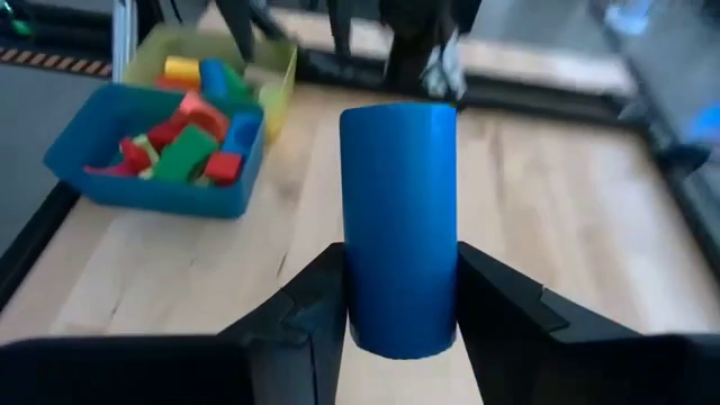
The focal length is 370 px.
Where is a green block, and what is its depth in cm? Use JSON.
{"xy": [194, 146], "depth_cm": 35.8}
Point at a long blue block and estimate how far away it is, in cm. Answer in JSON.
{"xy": [396, 135], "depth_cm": 8.1}
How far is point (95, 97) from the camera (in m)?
0.386
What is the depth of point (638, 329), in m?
0.372
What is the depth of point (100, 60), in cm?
51.7
